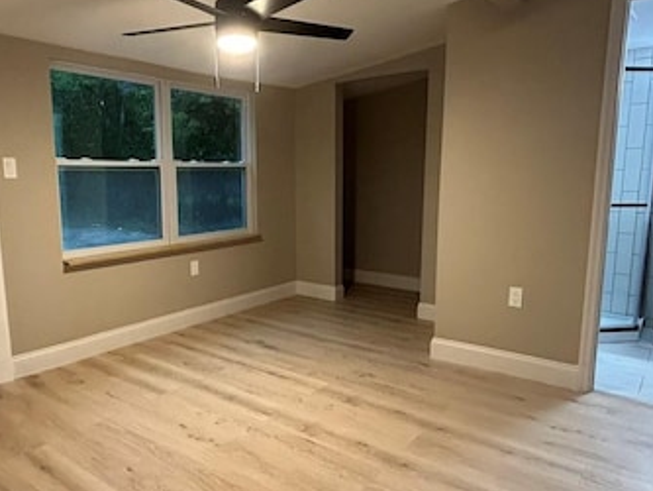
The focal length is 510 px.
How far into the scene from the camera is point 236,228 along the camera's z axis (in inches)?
189

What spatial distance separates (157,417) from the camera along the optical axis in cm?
263

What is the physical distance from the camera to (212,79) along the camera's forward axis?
427 centimetres

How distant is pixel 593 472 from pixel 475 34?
96.6 inches

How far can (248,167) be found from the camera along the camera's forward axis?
478 cm

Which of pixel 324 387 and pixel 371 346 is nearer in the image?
pixel 324 387

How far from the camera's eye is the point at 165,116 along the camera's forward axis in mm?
3963

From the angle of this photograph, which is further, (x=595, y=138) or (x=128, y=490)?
(x=595, y=138)

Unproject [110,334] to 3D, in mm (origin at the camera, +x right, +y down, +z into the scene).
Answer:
(-1612, 662, 3591)

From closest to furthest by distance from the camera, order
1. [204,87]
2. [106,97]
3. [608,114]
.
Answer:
1. [608,114]
2. [106,97]
3. [204,87]

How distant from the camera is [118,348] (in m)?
3.62

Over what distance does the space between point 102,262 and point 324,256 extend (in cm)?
230

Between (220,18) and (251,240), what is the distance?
2.76 meters

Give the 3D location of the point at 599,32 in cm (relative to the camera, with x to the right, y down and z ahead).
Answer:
(142, -112, 286)

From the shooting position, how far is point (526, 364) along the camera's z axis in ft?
10.7

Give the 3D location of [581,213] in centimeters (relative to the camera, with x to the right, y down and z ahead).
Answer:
(141, -18, 302)

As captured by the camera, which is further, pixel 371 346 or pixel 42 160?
pixel 371 346

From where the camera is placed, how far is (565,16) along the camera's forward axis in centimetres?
293

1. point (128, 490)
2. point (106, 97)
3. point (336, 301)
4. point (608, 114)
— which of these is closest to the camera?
point (128, 490)

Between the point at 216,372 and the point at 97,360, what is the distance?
90cm

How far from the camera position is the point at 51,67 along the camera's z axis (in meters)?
3.20

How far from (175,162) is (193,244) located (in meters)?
0.70

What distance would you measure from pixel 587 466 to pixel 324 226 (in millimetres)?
3283
